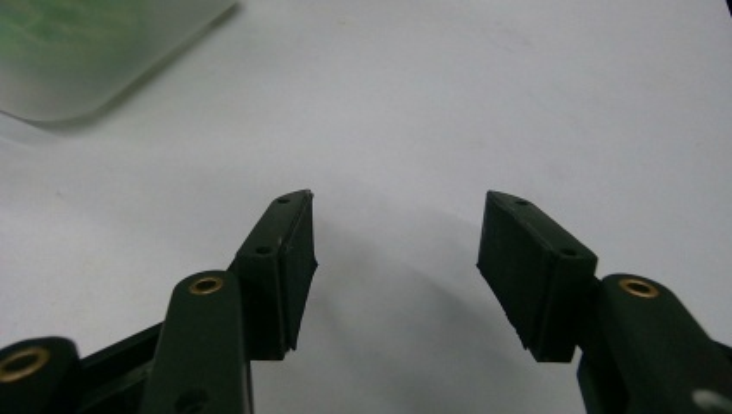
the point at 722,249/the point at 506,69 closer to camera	The point at 722,249
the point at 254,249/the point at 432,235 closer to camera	The point at 254,249
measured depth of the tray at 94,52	13.4 cm
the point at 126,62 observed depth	14.8 cm
